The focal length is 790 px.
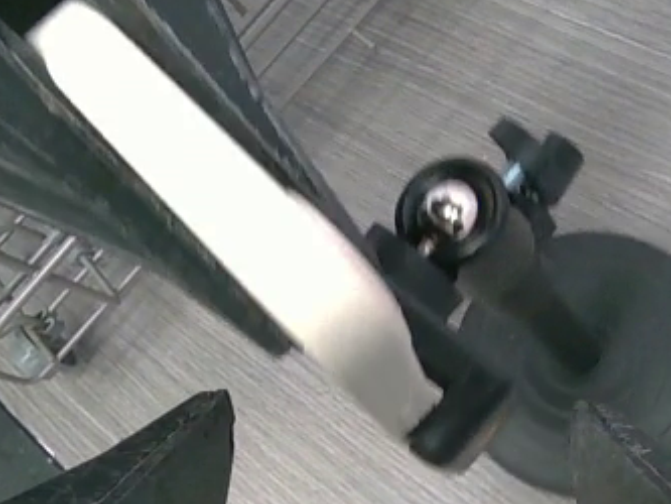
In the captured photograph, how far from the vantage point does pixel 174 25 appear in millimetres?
121

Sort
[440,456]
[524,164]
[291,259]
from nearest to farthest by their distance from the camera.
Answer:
[291,259]
[440,456]
[524,164]

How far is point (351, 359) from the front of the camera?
0.346 feet

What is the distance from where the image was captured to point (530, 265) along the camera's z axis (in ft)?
0.629

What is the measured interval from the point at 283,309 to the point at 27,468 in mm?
377

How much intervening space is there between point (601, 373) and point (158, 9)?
0.242 m

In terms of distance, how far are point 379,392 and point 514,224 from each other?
8.0 centimetres

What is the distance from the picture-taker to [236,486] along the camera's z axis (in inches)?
14.69

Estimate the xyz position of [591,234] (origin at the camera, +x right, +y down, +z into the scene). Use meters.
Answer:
(0.112, -0.008, 0.338)

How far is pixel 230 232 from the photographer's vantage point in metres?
0.104

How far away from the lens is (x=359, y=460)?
0.351 metres

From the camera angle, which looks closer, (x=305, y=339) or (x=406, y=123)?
(x=305, y=339)

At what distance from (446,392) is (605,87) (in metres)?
0.256

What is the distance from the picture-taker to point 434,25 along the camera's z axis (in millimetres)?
410

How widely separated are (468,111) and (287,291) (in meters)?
0.302

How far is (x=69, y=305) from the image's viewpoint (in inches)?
17.36

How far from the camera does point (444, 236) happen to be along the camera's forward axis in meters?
0.176

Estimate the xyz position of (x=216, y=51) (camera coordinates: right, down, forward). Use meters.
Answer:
(-0.017, -0.030, 0.124)

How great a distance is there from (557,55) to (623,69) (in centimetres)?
3.3

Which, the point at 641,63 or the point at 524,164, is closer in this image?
the point at 524,164

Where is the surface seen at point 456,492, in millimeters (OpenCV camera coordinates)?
(52, 103, 328)

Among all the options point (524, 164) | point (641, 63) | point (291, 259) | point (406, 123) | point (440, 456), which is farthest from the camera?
point (406, 123)

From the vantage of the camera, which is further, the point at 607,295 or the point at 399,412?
the point at 607,295
